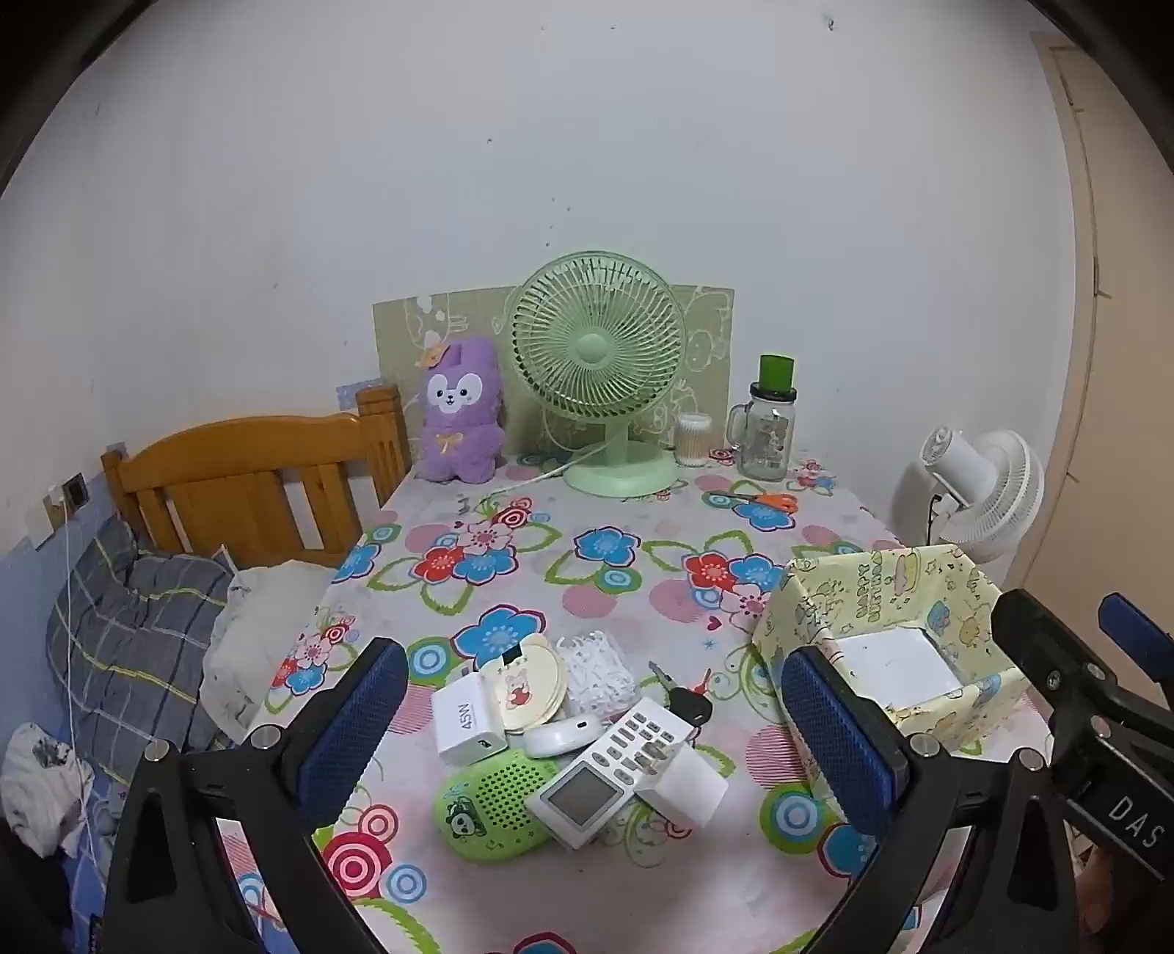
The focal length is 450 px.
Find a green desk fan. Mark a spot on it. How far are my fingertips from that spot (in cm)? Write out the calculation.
Where the fingertips would meet: at (591, 630), depth: about 13.1 cm
Green desk fan: at (596, 326), depth: about 48.1 cm
Ahead = object depth - fingertip depth = 48.1 - 13.1 = 35.0 cm
Right of the fingertips: about 0.5 cm
Down from the fingertips: about -24.6 cm
Distance = sqrt(ahead^2 + right^2 + down^2) = sqrt(35.0^2 + 0.5^2 + (-24.6)^2) = 42.8 cm
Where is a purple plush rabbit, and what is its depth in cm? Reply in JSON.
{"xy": [462, 439], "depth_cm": 65.0}
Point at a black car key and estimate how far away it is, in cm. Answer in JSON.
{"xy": [690, 707], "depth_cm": 31.8}
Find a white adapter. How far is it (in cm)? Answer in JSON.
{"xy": [467, 717], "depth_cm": 28.1}
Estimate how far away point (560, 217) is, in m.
0.592
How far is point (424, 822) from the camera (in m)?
0.233
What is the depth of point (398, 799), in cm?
24.6
